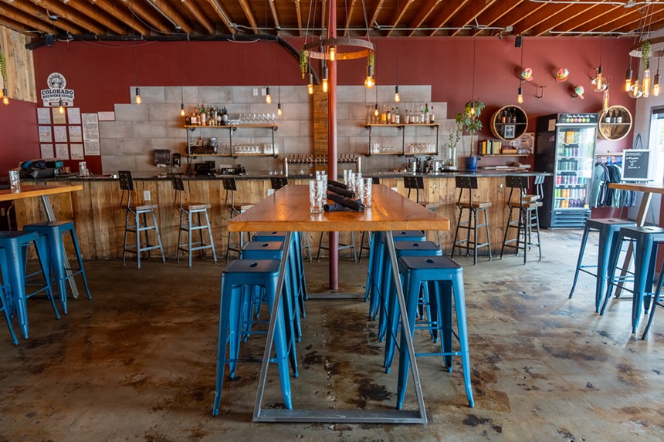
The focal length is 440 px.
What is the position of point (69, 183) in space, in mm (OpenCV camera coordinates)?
(-3368, -485, 5582)

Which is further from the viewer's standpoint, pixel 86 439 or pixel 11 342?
pixel 11 342

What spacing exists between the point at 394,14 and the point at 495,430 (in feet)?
22.4

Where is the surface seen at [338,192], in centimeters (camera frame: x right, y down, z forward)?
(4, -19, 287)

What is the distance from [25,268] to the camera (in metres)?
3.85

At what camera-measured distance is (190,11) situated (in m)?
6.75

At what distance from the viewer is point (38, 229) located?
382 centimetres

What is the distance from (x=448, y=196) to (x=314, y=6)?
3.52m

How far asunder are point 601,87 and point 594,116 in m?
2.02

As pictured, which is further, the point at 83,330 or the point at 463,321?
the point at 83,330

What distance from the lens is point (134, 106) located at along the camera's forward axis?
7.74 meters

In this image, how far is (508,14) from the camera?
7.11 metres

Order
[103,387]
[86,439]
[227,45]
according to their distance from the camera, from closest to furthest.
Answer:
1. [86,439]
2. [103,387]
3. [227,45]

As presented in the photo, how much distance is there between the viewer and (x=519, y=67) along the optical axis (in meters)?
7.94

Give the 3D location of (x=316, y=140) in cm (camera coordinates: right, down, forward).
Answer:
(-28, -144, 784)

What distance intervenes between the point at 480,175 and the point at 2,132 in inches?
286

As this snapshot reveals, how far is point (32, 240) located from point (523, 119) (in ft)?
25.4

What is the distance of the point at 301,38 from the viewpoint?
303 inches

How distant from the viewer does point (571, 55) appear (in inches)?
313

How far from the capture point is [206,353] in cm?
300

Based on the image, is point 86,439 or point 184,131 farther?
point 184,131

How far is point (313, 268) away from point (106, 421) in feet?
10.3

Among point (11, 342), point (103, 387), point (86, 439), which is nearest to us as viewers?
point (86, 439)
